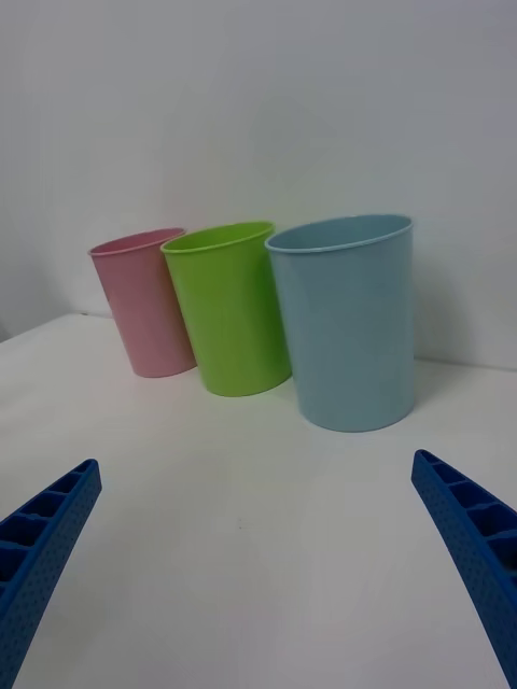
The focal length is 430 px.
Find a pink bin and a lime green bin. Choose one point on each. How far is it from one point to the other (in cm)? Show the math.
Pink bin: at (142, 311), depth ≈ 67.3 cm
Lime green bin: at (227, 308), depth ≈ 55.8 cm
Gap in the image plane ≈ 14.2 cm
Depth gap = 67.3 - 55.8 = 11.5 cm
Total distance = sqrt(gap in the image plane^2 + depth gap^2) = sqrt(14.2^2 + 11.5^2) = 18.3 cm
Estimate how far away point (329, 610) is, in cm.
31.3
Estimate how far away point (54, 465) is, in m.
0.547
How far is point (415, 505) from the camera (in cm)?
38.6
